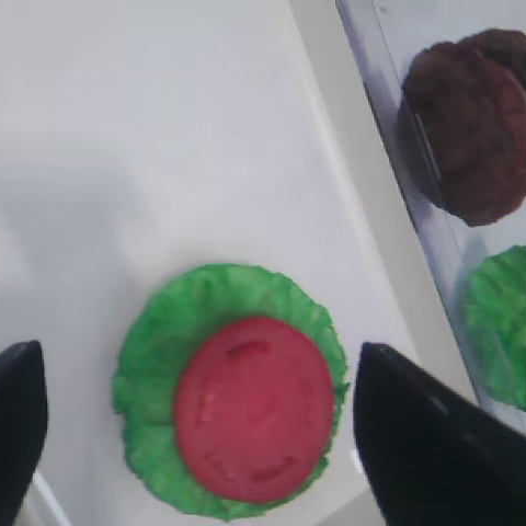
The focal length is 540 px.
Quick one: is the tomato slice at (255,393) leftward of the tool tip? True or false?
False.
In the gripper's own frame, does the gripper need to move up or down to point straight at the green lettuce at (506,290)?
Down.
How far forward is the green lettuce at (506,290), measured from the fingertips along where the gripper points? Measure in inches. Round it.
7in.
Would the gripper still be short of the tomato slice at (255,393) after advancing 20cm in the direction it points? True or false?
False.
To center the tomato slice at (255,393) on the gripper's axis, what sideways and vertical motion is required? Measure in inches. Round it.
Right 1in / down 3in.
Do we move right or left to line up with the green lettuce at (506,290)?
Right.
